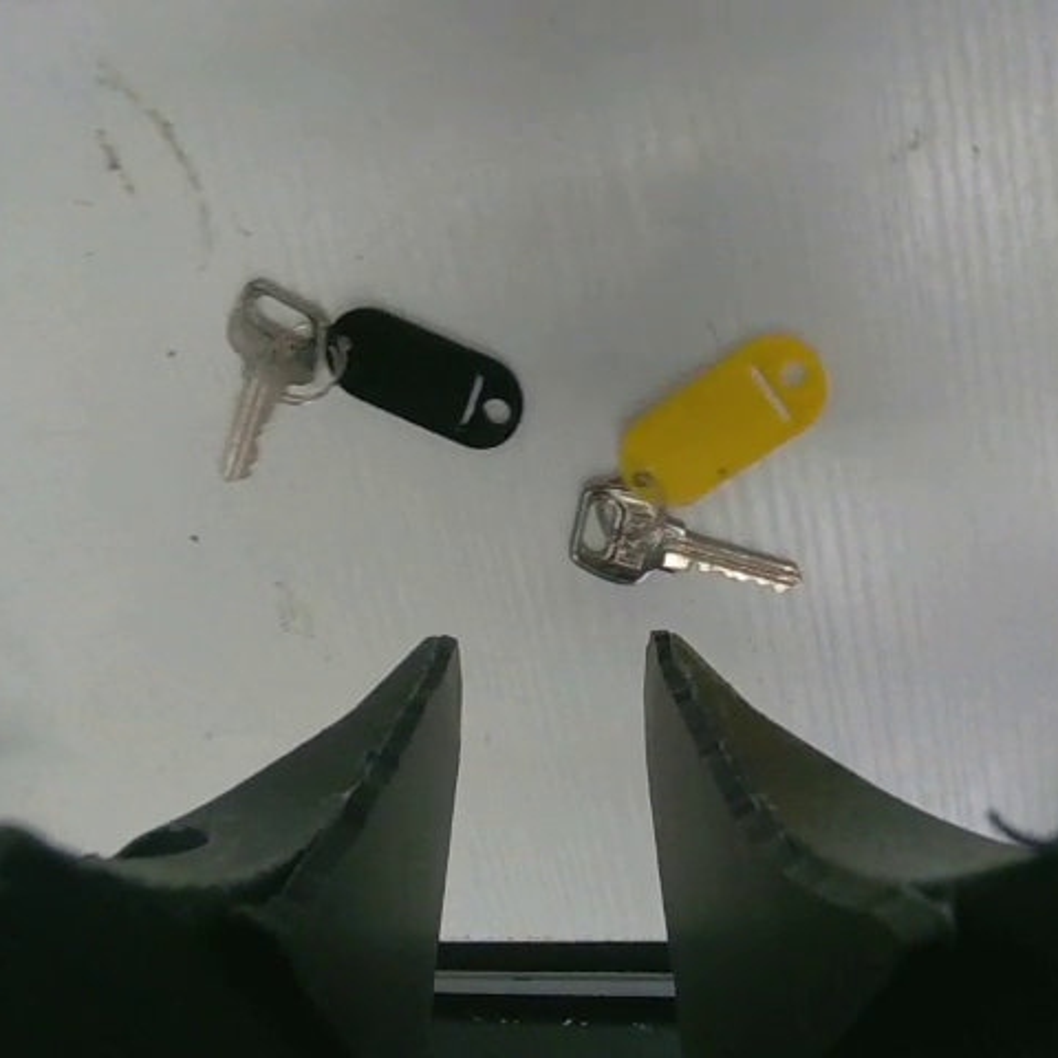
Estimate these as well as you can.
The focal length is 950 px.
Which way, leftward or rightward in the camera's view, must the silver key at (631, 545) be slid to knock into the black tag at (430, 380)?
Answer: leftward
Is it accurate to tell a viewer of this photo that the yellow-tagged key at (748, 406) sits on the left side of the black tag at (430, 380)?
Answer: no
With 12 o'clock as straight ahead, which is closer to the direction of the yellow-tagged key at (748, 406) for a viewer at the camera looking where it looks: 3 o'clock or 9 o'clock?
Answer: 3 o'clock
